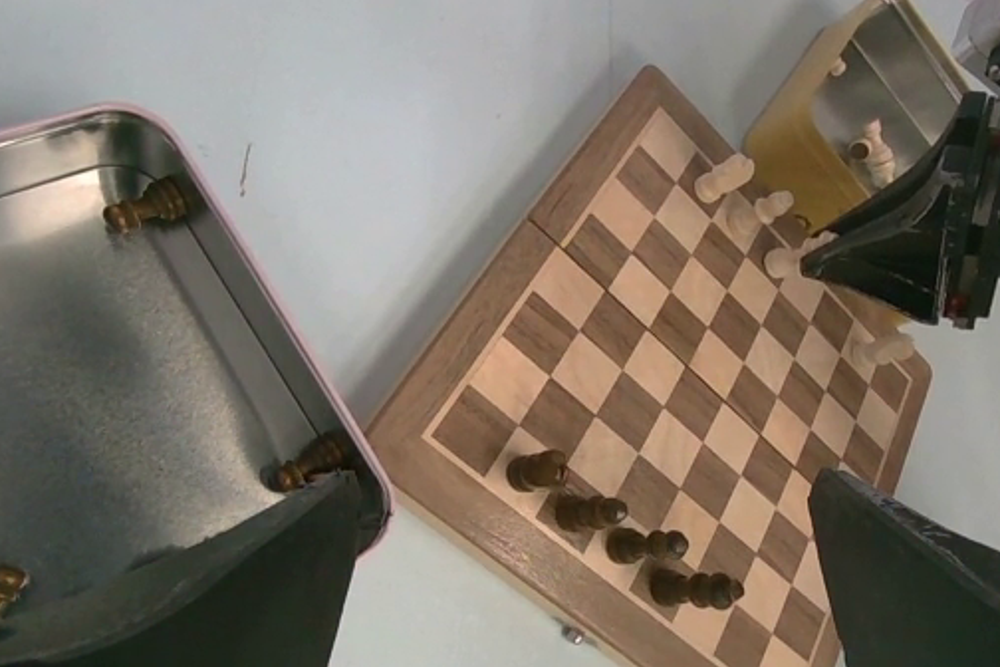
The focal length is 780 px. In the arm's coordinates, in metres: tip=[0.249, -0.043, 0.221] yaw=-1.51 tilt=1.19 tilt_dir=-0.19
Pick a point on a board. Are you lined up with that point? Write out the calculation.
Board: at (627, 338)
Where the gripper would land if it went straight down: (328, 525)
Gap right in the image: about 0.137 m
Gap up in the image: about 0.095 m
Image right, in the arm's axes = (cos(yaw), sin(yaw)) = (cos(-1.51), sin(-1.51)) = (0.061, -0.998)
Image up, in the arm's axes = (-sin(yaw), cos(yaw)) = (0.998, 0.061)
Move = gap right * image right + gap up * image up = 0.137 * (0.061, -0.998) + 0.095 * (0.998, 0.061) = (0.103, -0.131) m
Target = tip + move = (0.249, -0.043) + (0.103, -0.131) = (0.352, -0.174) m
Length of the move = sqrt(0.103^2 + (-0.131)^2) = 0.167 m
Lined up (within 0.02 m)? 0.167 >= 0.02, so no
